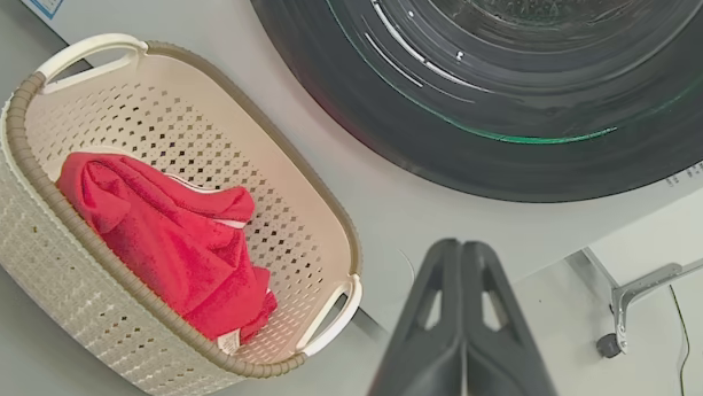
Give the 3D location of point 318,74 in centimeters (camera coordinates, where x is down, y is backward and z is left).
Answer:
(-10.8, -50.3, 2.7)

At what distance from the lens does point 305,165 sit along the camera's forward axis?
556 mm

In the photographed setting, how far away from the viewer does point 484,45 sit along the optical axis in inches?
18.56

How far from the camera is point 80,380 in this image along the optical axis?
1.661 ft

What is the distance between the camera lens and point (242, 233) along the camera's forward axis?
1.811ft

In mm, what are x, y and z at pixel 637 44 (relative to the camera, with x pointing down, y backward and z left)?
(-124, -414, -227)

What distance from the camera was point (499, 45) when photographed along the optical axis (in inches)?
18.42

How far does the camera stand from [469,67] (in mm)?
476

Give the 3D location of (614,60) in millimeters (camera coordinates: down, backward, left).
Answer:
(-112, -425, -213)

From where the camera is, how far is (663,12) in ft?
1.314

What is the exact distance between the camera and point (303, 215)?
568 millimetres

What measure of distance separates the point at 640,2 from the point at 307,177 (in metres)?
0.334

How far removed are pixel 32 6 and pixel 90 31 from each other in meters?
0.069

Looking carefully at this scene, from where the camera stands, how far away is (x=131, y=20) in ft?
1.819

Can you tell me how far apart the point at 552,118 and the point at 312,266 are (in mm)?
274
